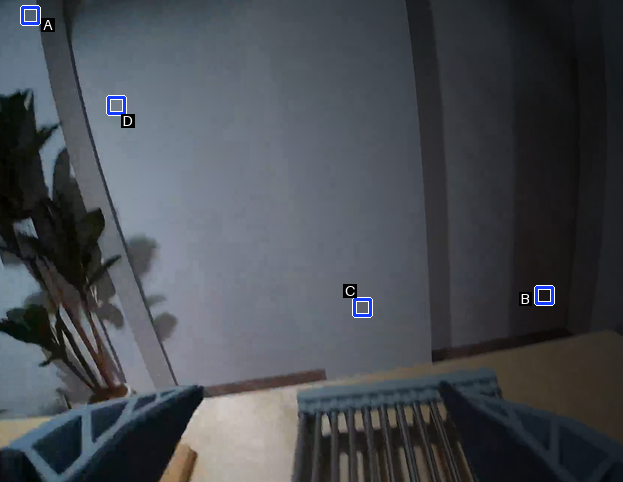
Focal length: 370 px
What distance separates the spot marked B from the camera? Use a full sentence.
Along the camera's viewing axis, the spot marked B is 5.6 feet out.
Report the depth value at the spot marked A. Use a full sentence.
Along the camera's viewing axis, the spot marked A is 3.9 feet out.
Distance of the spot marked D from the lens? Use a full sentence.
From the viewpoint of this photo, the spot marked D is 4.8 feet away.
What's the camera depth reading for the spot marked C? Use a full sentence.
The photo places the spot marked C at a depth of 5.0 feet.
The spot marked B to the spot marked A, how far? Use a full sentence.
The segment joining the spot marked B and the spot marked A has a length of 8.4 feet.
